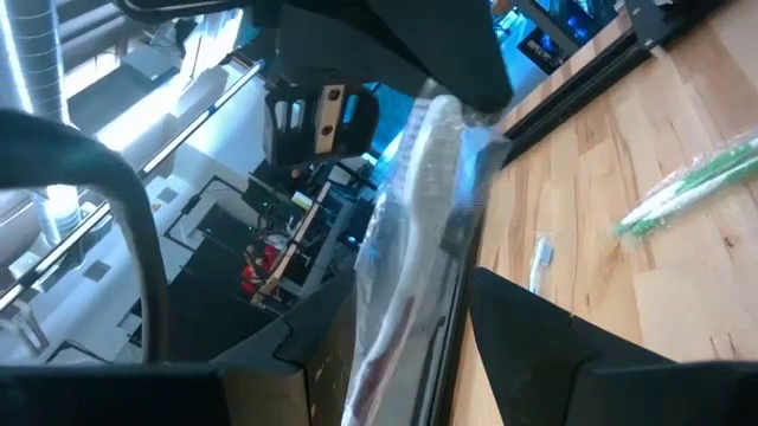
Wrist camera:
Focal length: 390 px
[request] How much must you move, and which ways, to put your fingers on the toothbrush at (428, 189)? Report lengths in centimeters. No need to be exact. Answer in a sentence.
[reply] The three-part move needed to put the fingertips on the toothbrush at (428, 189) is 0 centimetres right, 3 centimetres up and 0 centimetres back.
